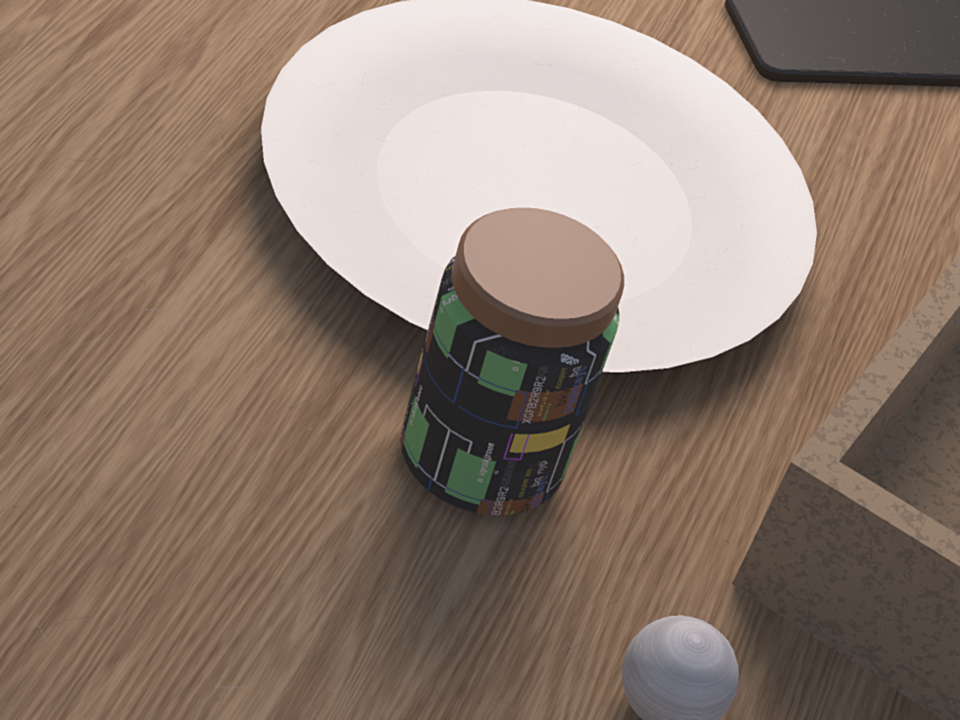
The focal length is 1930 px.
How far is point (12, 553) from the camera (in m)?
0.712
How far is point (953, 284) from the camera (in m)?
0.817
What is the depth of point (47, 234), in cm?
83.3
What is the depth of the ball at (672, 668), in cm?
68.8
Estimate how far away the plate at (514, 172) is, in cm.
89.8
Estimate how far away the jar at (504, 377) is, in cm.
77.0
